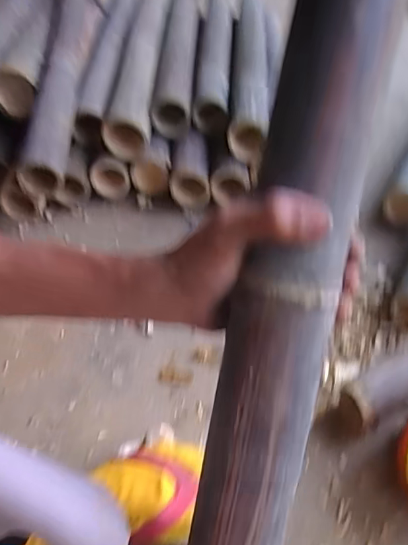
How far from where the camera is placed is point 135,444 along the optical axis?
0.470 metres

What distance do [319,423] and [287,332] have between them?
0.305 m

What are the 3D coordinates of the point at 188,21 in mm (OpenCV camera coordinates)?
(-27, -542, 1176)

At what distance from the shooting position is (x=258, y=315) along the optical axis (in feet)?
0.845

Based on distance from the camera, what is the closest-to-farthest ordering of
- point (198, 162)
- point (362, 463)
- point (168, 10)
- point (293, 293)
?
point (293, 293) < point (362, 463) < point (198, 162) < point (168, 10)

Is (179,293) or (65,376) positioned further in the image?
(65,376)

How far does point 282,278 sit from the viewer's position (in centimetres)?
25.3

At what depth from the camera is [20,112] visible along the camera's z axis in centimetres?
82.1

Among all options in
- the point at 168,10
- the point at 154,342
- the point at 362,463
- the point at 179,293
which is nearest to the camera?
the point at 179,293

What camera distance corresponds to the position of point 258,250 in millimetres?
255

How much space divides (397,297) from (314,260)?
0.369 meters

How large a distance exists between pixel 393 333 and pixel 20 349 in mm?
468

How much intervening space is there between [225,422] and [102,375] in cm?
34.3

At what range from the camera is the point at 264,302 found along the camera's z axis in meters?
0.256

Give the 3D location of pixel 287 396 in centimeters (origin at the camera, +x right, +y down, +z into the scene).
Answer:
(4.6, 6.9, 25.5)

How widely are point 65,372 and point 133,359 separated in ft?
0.275

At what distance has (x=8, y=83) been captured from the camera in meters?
0.808

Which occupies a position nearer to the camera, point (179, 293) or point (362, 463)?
point (179, 293)

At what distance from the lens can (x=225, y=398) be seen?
0.279 meters

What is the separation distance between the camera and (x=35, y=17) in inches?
40.60

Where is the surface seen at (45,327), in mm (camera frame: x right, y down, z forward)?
(-203, 75, 641)

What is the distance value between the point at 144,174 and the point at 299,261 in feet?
1.875
